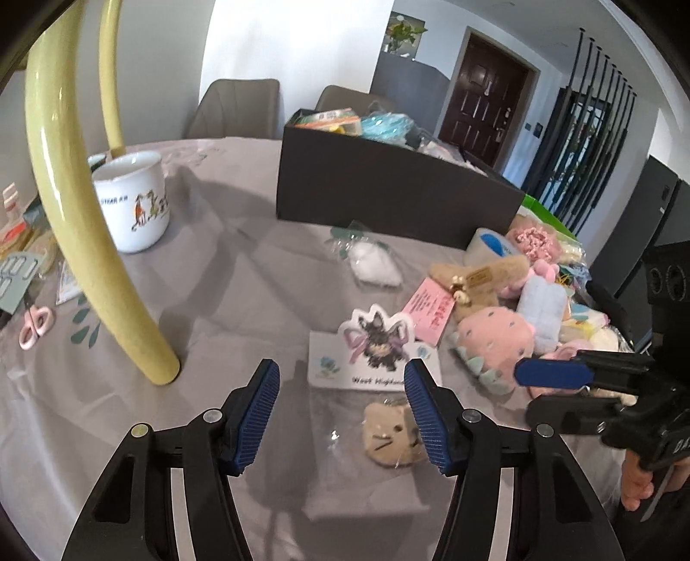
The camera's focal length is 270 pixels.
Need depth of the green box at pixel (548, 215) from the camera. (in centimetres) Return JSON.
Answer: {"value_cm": 48.5}
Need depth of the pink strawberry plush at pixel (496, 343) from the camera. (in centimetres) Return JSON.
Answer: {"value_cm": 17.1}
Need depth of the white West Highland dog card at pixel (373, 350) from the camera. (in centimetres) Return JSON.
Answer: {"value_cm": 18.1}
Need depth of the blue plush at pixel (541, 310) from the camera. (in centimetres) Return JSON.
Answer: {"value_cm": 20.9}
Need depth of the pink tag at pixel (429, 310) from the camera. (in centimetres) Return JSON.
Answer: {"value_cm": 22.9}
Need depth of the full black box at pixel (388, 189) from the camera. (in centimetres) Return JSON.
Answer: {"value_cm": 28.0}
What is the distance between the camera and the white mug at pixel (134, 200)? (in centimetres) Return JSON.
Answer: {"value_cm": 17.1}
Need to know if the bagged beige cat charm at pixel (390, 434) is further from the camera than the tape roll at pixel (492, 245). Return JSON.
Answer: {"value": false}
